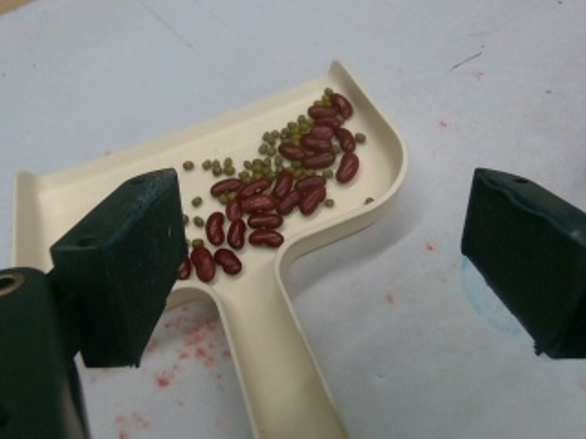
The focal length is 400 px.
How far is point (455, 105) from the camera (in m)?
0.211
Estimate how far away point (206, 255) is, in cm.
17.5
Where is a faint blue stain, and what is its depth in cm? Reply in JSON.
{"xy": [488, 306], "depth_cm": 15.3}
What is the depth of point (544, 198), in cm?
8.5
